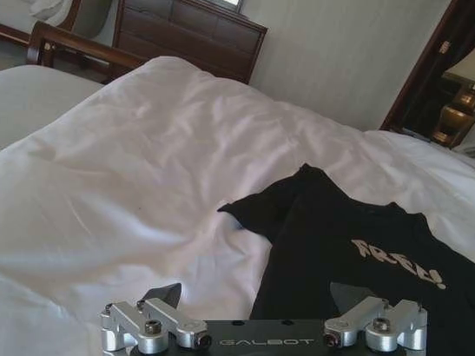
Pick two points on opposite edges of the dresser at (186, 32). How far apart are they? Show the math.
Actual size ≈ 111.4 cm
Edges: (117, 16), (259, 49)
Size in pixels = √((259 − 117)² + (49 − 16)²) = 146 px
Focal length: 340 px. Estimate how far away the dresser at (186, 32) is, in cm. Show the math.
Distance = focal length × actual size ÷ size in pixels = 340 × 111.4 ÷ 146 = 259.4 cm
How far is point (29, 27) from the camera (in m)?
2.420
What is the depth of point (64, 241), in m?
0.314
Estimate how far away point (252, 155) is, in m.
0.735
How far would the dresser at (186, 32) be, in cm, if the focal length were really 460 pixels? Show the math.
Distance = focal length × actual size ÷ size in pixels = 460 × 111.4 ÷ 146 = 351.0 cm
